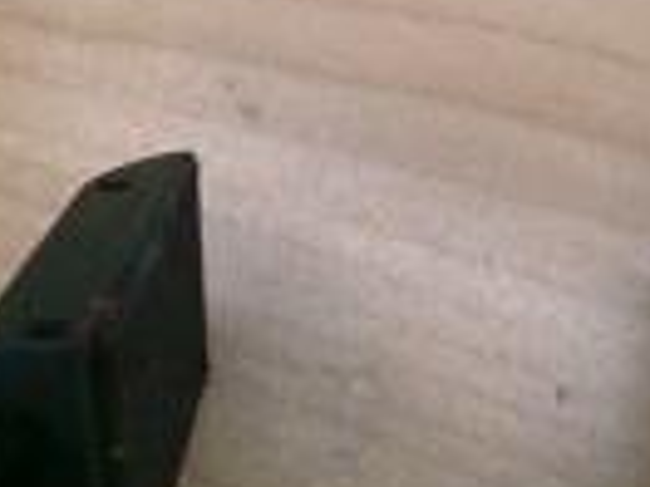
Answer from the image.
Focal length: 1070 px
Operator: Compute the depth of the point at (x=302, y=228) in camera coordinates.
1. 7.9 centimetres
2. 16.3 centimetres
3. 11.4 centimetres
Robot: 3. 11.4 centimetres
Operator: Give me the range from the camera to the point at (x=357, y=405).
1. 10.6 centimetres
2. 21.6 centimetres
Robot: 1. 10.6 centimetres
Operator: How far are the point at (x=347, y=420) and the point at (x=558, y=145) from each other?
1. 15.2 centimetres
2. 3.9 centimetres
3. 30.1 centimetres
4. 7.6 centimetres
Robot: 2. 3.9 centimetres
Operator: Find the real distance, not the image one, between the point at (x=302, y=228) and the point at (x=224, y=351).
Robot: 1.6 centimetres
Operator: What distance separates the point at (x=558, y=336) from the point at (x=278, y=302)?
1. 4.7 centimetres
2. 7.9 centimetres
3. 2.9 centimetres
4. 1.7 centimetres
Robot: 3. 2.9 centimetres
